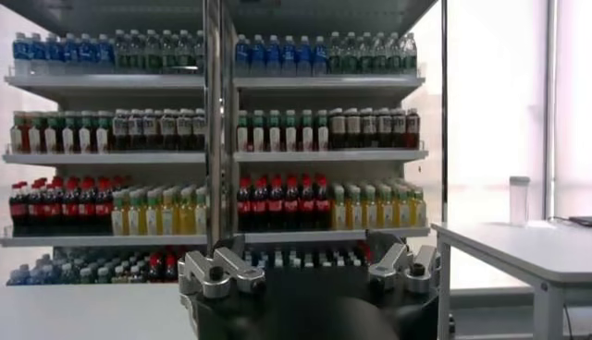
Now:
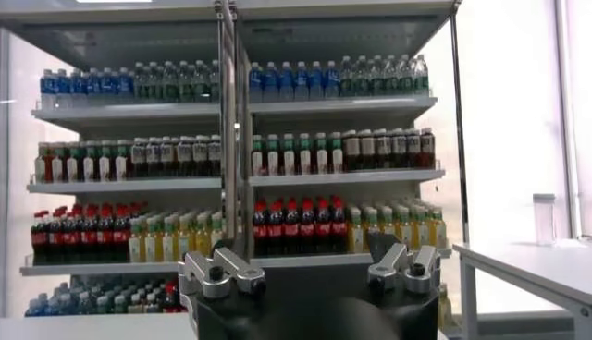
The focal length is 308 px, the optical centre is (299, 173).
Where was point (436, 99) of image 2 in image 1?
[423, 79]
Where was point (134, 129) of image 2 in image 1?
[115, 100]
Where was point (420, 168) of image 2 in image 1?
[404, 148]
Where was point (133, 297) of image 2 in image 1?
[117, 269]
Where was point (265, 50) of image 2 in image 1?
[252, 21]
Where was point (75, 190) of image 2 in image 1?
[54, 162]
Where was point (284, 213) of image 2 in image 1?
[268, 190]
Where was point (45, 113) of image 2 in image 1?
[19, 80]
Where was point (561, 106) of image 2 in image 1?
[545, 91]
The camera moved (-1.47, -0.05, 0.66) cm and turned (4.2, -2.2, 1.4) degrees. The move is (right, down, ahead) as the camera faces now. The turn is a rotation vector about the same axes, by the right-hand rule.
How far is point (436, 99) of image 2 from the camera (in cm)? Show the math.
In image 1: (423, 79)
Lens distortion: small
With the camera's turn undone = (423, 79) rotated by (-4.2, 2.2, -1.4) degrees = (432, 99)
Shift in x = 432 - 436 = -4 px, too small to triangulate
Depth: about 141.3 cm
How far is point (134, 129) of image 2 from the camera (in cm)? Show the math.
In image 1: (115, 100)
Lens distortion: small
With the camera's turn undone = (115, 100) rotated by (-4.2, 2.2, -1.4) degrees = (132, 129)
Shift in x = 132 - 134 = -2 px, too small to triangulate
Depth: about 167.1 cm
